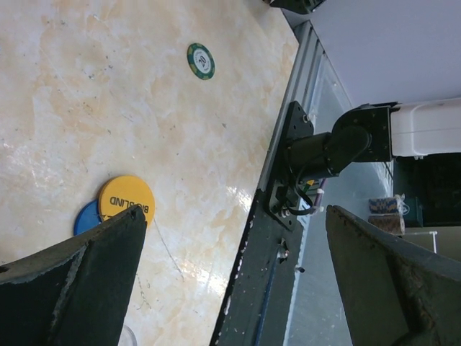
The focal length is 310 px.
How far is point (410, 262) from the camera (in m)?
0.080
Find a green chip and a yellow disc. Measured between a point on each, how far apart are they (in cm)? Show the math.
Green chip: pixel (201, 60), depth: about 33.8 cm
Yellow disc: pixel (124, 191), depth: about 23.9 cm
Offset in the image plane: about 14.4 cm
Depth offset = 33.8 - 23.9 = 9.9 cm
Straight-line distance = sqrt(offset in the image plane^2 + depth offset^2) = sqrt(14.4^2 + 9.9^2) = 17.5 cm
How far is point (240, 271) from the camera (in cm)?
34.2
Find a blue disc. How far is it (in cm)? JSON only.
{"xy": [88, 216], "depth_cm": 21.9}
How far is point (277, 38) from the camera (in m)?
0.494
